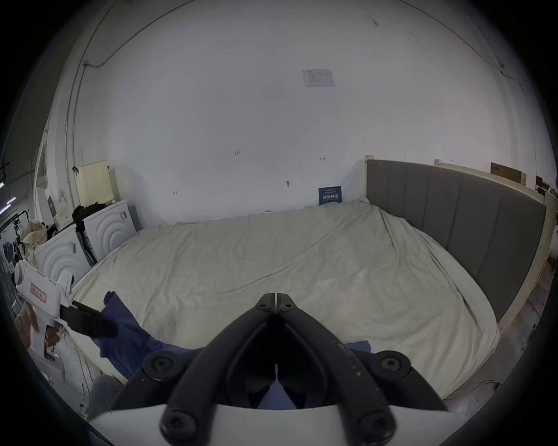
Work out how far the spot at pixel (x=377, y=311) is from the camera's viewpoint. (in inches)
Depth: 12.5 inches.
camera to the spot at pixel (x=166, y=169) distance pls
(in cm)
It's 116.6 centimeters away.
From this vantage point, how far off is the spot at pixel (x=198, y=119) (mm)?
Roughly 1014 millimeters from the viewpoint.
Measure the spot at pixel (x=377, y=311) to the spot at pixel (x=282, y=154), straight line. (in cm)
Looks like 108.0 centimeters.
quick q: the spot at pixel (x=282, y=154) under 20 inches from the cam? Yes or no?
no
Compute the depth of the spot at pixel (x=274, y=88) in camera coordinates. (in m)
0.922 meters.
